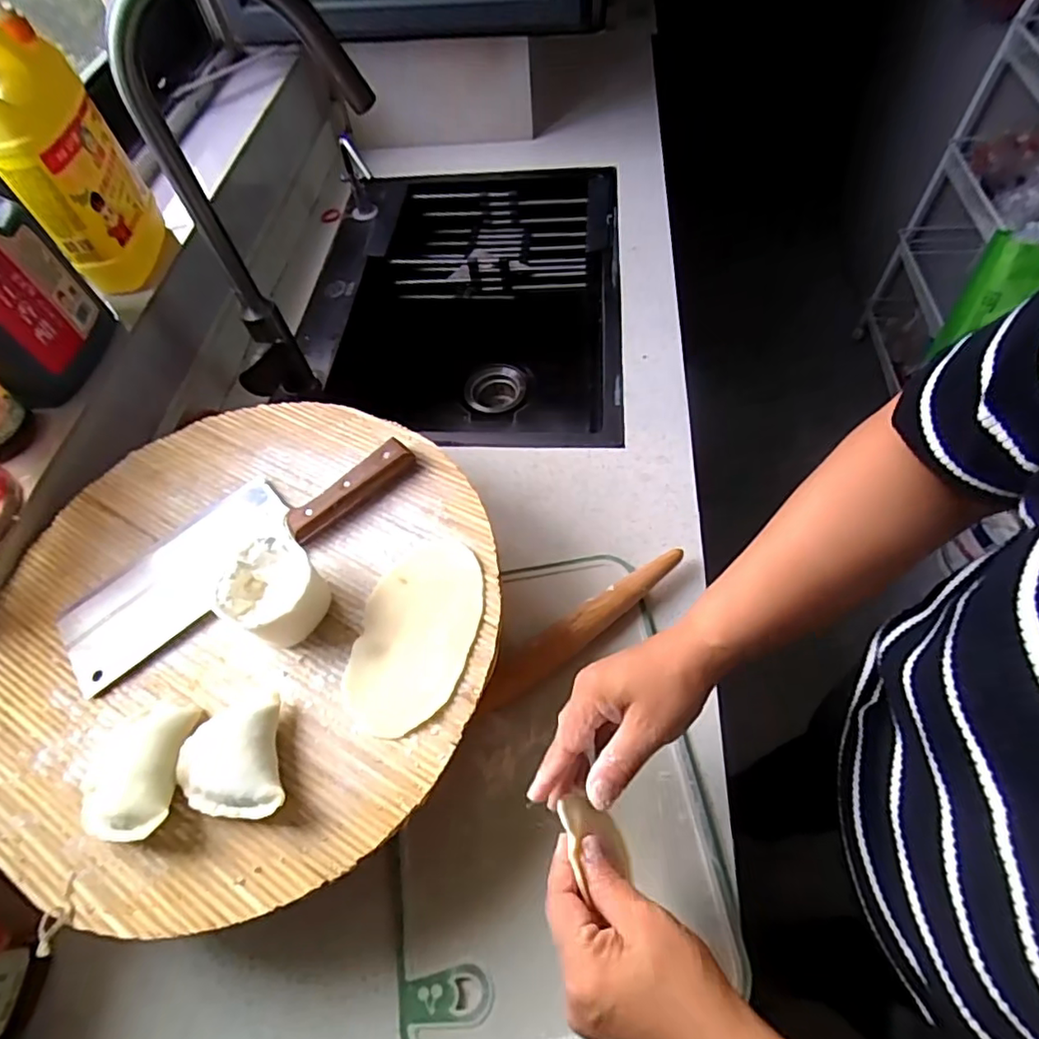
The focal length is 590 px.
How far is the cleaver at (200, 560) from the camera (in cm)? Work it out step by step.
Edge pixels: (71, 671), (396, 439)
Actual size ≈ 33.9 cm
Apparent size = √((396 - 71)² + (671 - 439)²) = 399 px
Distance = focal length · actual size / apparent size = 590 · 33.9 / 399 = 50.1 cm
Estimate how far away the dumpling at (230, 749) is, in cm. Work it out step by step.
Edge pixels: (254, 697), (254, 821)
Actual size ≈ 8.4 cm
Apparent size = 821 - 697 = 124 px
Distance = focal length · actual size / apparent size = 590 · 8.4 / 124 = 40.0 cm
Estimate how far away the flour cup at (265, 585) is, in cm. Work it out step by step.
Edge pixels: (228, 561), (326, 615)
Actual size ≈ 8.5 cm
Apparent size = √((326 - 228)² + (615 - 561)²) = 112 px
Distance = focal length · actual size / apparent size = 590 · 8.5 / 112 = 44.8 cm
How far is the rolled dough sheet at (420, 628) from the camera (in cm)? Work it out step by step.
Edge pixels: (448, 539), (382, 739)
Actual size ≈ 16.0 cm
Apparent size = √((448 - 382)² + (739 - 539)²) = 211 px
Distance = focal length · actual size / apparent size = 590 · 16.0 / 211 = 44.7 cm
